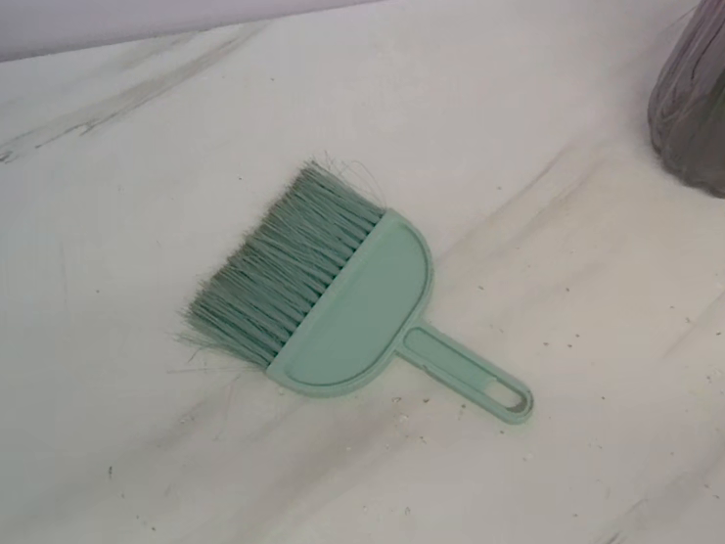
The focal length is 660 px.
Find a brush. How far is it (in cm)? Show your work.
Pixel: (309, 304)
Edge pixels: (243, 244), (527, 418)
Size in the image = sqrt((527 - 243)**2 + (418 - 244)**2) = 333 px
True size ~ 19.1 cm
Depth = focal length * true size / size in the image = 660 * 19.1 / 333 = 37.9 cm
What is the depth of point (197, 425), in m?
0.36
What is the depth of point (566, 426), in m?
0.35
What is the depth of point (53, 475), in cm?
35.1
